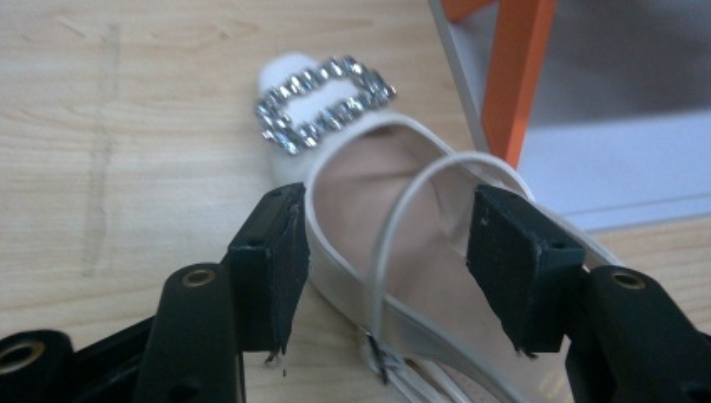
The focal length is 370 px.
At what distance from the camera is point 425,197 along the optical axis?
18.1 centimetres

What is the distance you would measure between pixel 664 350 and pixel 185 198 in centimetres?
18.3

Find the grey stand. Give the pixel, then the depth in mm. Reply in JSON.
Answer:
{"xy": [604, 158], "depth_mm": 203}

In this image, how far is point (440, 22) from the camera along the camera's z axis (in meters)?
0.23

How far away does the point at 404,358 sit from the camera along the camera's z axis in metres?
0.15

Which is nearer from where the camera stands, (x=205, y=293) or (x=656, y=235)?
(x=205, y=293)

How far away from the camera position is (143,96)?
0.655 feet

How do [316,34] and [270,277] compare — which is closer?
[270,277]

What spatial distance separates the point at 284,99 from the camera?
7.46 inches

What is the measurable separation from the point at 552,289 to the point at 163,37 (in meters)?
0.24

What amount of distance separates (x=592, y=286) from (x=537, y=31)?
12.1 centimetres

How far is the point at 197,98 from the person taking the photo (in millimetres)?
202

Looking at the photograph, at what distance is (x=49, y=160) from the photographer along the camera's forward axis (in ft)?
0.59

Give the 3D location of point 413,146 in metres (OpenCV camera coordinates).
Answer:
(0.029, -0.028, 0.186)

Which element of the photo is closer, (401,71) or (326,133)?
(326,133)

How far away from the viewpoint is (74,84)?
199mm

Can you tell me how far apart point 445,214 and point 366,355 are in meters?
0.08

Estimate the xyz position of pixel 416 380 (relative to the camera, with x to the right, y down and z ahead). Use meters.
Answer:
(0.025, 0.074, 0.151)
